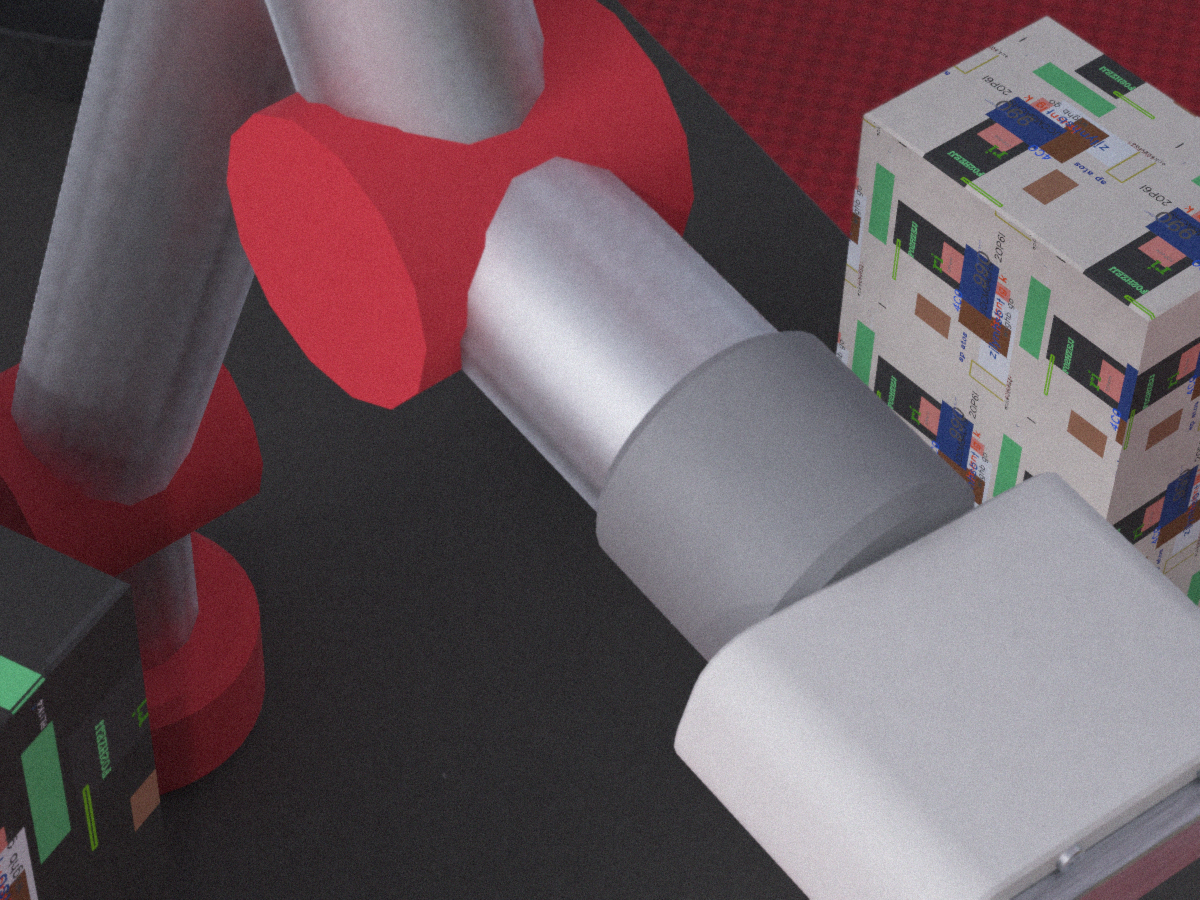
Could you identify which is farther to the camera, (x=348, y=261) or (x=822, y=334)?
(x=822, y=334)

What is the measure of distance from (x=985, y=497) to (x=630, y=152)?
276mm

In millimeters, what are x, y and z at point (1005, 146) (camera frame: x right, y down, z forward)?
(102, -76, 734)

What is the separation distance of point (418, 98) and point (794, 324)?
1.375ft

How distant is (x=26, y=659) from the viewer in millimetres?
563

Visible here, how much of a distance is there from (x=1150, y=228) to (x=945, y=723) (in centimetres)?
28.4

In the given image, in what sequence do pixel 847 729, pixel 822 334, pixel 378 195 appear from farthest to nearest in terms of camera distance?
pixel 822 334, pixel 378 195, pixel 847 729

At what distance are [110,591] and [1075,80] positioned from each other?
307 millimetres

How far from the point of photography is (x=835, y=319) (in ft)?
3.007

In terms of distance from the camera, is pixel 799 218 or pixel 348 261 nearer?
pixel 348 261

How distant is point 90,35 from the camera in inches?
39.41

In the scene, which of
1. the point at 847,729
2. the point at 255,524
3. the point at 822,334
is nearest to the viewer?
the point at 847,729

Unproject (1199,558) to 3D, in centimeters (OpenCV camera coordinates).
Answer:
(16.3, 2.9, 79.5)

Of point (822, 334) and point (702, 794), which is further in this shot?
point (822, 334)

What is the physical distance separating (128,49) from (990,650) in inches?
7.98

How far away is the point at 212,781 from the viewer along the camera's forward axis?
0.784m

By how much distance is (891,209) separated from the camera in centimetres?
75.1

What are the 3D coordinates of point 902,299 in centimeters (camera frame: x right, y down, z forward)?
(7.9, -3.9, 76.6)

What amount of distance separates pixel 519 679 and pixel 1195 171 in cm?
23.1

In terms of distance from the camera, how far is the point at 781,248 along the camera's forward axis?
0.939 meters

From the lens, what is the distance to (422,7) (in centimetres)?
49.7

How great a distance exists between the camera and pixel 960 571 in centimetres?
48.1

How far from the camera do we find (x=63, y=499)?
701 mm
